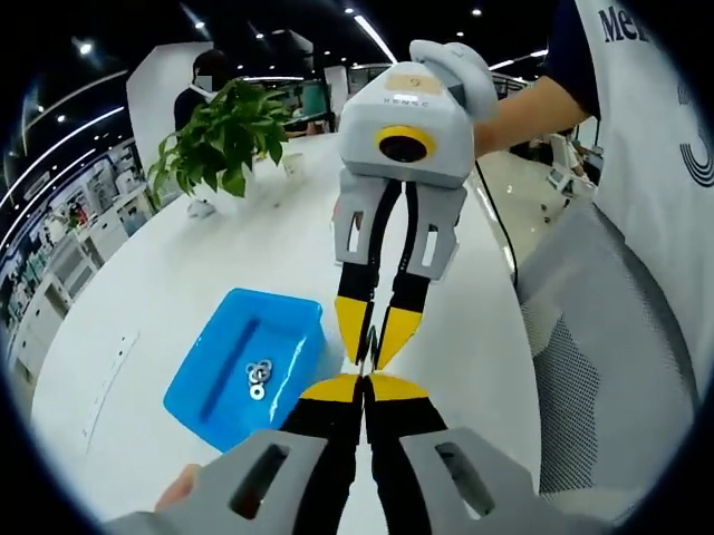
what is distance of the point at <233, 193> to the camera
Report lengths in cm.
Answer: 45.5 centimeters.
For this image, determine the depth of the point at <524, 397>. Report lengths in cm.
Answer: 17.1 centimeters.
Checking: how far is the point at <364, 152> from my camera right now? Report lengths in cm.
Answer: 11.4 centimeters.
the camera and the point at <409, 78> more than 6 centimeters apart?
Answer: Yes.
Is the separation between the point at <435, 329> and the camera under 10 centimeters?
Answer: No.
